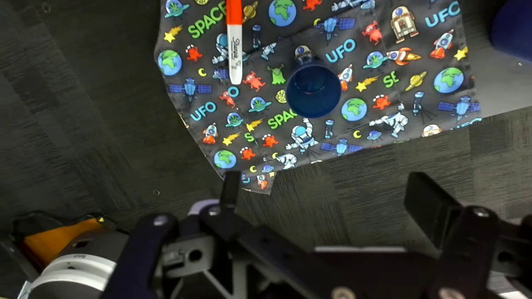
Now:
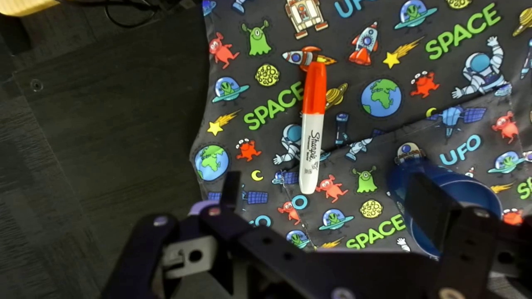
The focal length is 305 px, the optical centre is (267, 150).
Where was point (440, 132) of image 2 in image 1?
[322, 37]
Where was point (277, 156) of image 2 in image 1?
[214, 57]
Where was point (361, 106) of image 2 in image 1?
[269, 19]
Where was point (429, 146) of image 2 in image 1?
[316, 48]
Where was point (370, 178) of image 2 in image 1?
[280, 73]
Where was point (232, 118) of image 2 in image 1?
[180, 29]
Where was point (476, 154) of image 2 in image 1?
[353, 54]
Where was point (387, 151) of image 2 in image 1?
[288, 52]
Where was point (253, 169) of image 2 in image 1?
[199, 67]
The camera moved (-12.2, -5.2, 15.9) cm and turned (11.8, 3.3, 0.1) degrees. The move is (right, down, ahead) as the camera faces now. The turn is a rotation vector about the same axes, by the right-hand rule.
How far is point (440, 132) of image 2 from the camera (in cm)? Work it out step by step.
In image 1: (322, 37)
Lens distortion: small
With the camera's turn undone = (322, 37) rotated by (-11.8, -3.3, -0.1) degrees = (301, 105)
Shift in x = 301 - 440 = -139 px
Pixels from centre = 301 - 267 = 34 px
Depth = (focal length * move right - pixels from centre * move ahead) / shift = (305 * (-12.2) - 34 * 15.9) / (-139) = (-3721 - 540.6) / (-139) = -4261.6 / (-139) = 30.7 cm
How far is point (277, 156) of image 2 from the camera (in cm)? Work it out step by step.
In image 1: (214, 57)
Lens distortion: small
With the camera's turn undone = (214, 57) rotated by (-11.8, -3.3, -0.1) degrees = (198, 122)
Shift in x = 198 - 277 = -79 px
Pixels from centre = 198 - 267 = -69 px
Depth = (focal length * move right - pixels from centre * move ahead) / shift = (305 * (-12.2) - (-69) * 15.9) / (-79) = (-3721 - (-1097.1)) / (-79) = -2623.9 / (-79) = 33.2 cm
